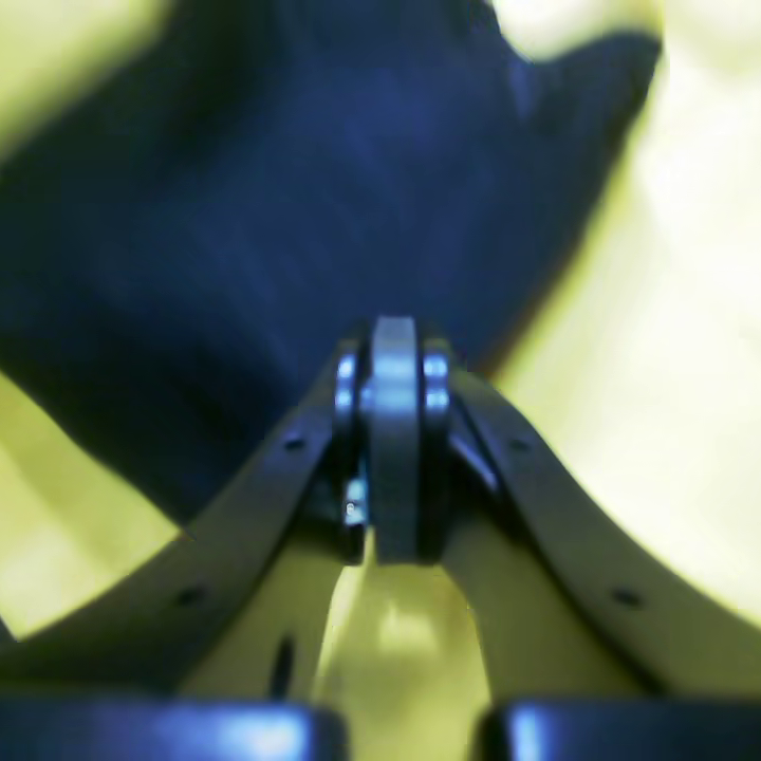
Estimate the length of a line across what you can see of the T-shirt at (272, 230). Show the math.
Real size ≈ 26.8 cm
Edge pixels: (47, 412), (506, 42)
Size in pixels = √((506 − 47)² + (412 − 42)²) = 590 px
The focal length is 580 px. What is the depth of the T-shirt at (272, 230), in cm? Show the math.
Depth = focal length × real size / size in pixels = 580 × 26.8 / 590 = 26.3 cm
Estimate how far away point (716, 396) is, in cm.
24.7
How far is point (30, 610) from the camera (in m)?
0.227
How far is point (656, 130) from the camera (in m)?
0.275
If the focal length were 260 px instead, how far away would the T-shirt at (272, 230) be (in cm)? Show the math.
Depth = focal length × real size / size in pixels = 260 × 26.8 / 590 = 11.8 cm
